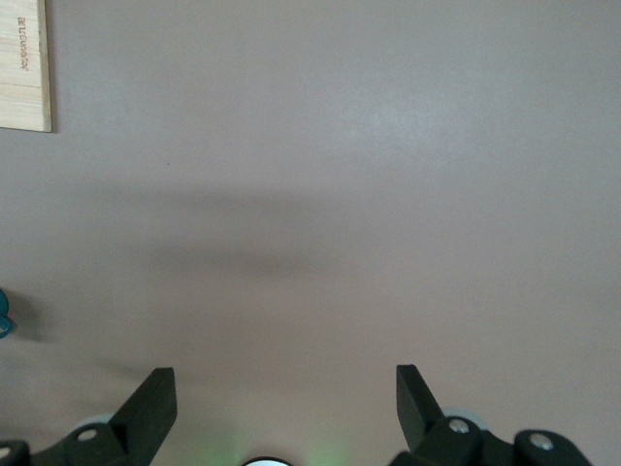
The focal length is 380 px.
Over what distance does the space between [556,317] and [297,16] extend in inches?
23.98

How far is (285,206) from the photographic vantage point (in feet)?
1.910

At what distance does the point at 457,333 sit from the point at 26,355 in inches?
29.57

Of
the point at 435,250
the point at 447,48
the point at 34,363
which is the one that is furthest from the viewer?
the point at 34,363

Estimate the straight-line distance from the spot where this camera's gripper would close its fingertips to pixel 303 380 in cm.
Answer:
51.8

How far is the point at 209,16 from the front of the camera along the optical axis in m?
0.528

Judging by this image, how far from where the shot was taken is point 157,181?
0.584m

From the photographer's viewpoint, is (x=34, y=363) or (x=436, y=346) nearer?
(x=436, y=346)

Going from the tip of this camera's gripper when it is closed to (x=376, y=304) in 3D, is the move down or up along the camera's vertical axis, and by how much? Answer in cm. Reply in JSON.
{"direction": "down", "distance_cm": 5.3}

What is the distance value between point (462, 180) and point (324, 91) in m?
0.242

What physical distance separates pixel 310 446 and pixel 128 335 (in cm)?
37.8

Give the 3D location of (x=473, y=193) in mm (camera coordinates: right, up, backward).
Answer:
(241, 62, -564)

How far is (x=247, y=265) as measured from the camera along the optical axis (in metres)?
0.606

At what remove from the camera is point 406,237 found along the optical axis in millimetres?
583

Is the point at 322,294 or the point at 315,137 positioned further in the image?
the point at 322,294

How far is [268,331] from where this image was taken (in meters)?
0.629

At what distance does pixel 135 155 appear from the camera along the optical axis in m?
0.577

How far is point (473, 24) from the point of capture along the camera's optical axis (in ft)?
1.684

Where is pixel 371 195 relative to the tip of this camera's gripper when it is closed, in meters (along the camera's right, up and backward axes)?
(0.099, 0.119, -0.408)

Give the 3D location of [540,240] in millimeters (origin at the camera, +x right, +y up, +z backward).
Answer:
(351, -9, -574)

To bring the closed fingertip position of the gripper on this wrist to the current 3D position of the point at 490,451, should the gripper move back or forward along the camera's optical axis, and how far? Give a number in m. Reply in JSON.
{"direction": "back", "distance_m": 0.064}

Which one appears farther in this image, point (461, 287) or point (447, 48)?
point (461, 287)

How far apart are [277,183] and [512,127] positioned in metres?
0.353

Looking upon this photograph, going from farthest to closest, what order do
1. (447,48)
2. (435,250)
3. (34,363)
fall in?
1. (34,363)
2. (435,250)
3. (447,48)

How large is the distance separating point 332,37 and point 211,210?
31.1 centimetres

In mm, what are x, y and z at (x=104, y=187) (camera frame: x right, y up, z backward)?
(-330, 74, -590)

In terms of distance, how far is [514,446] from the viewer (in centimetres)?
10.1
